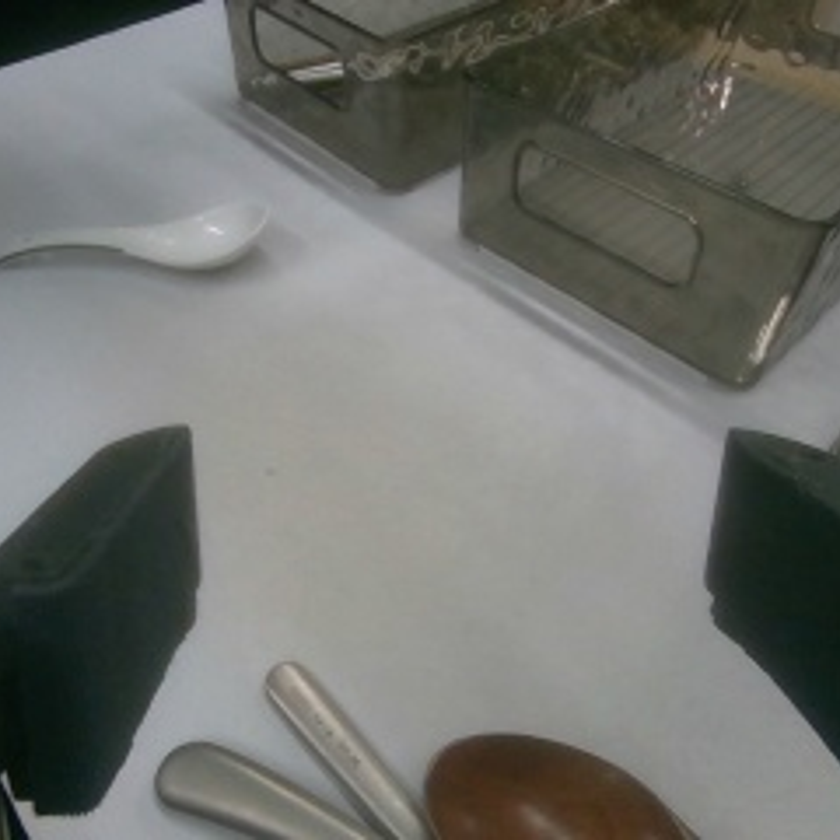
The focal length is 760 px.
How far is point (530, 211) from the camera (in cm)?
31.7
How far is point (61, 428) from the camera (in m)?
0.291
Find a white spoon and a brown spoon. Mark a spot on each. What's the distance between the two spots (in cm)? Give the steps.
White spoon: at (197, 243), depth ≈ 35.3 cm
Brown spoon: at (516, 785), depth ≈ 18.5 cm
Gap in the image plane ≈ 20.9 cm
Depth gap = 35.3 − 18.5 = 16.8 cm
Distance = √(gap in the image plane² + depth gap²) = √(20.9² + 16.8²) = 26.8 cm
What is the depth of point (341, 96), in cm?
37.6
